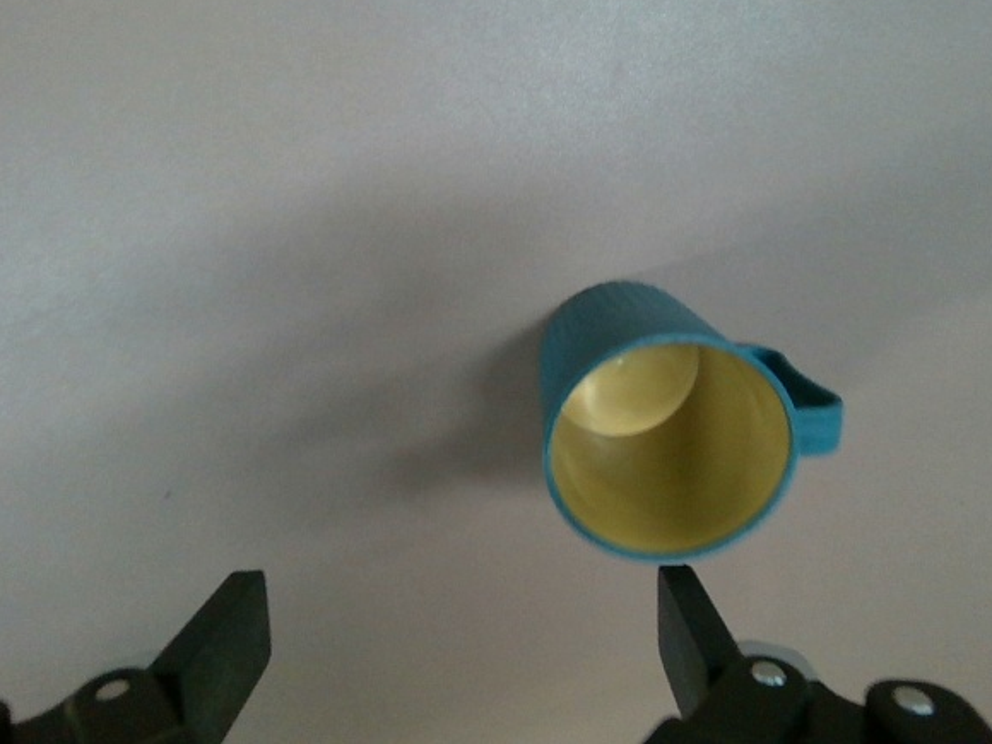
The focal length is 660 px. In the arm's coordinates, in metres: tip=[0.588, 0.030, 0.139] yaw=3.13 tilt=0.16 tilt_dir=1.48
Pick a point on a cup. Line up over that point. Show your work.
Cup: at (679, 428)
Going straight down, the gripper lands at: (488, 374)
Offset right in the picture ≈ 0.088 m
Offset up in the picture ≈ -0.023 m
Picture right, in the arm's axes = (cos(yaw), sin(yaw)) = (cos(3.13), sin(3.13)) = (-1.000, 0.012)
Picture up, in the arm's axes = (-sin(yaw), cos(yaw)) = (-0.012, -1.000)
Move = offset right × picture right + offset up × picture up = 0.088 × (-1.000, 0.012) + (-0.023) × (-0.012, -1.000) = (-0.088, 0.024) m
New position = tip + move = (0.588, 0.030) + (-0.088, 0.024) = (0.500, 0.054) m
Length of the move = √((-0.088)² + 0.024²) = 0.091 m
Lined up before moving (within 0.02 m)? 0.091 ≥ 0.02, so no
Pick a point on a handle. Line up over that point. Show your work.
Handle: at (820, 409)
Going straight down, the gripper lands at: (488, 374)
Offset right in the picture ≈ 0.134 m
Offset up in the picture ≈ 0.001 m
Picture right, in the arm's axes = (cos(yaw), sin(yaw)) = (cos(3.13), sin(3.13)) = (-1.000, 0.012)
Picture up, in the arm's axes = (-sin(yaw), cos(yaw)) = (-0.012, -1.000)
Move = offset right × picture right + offset up × picture up = 0.134 × (-1.000, 0.012) + 0.001 × (-0.012, -1.000) = (-0.134, 0.001) m
New position = tip + move = (0.588, 0.030) + (-0.134, 0.001) = (0.454, 0.031) m
Length of the move = √((-0.134)² + 0.001²) = 0.134 m
Lined up before moving (within 0.02 m)? 0.134 ≥ 0.02, so no
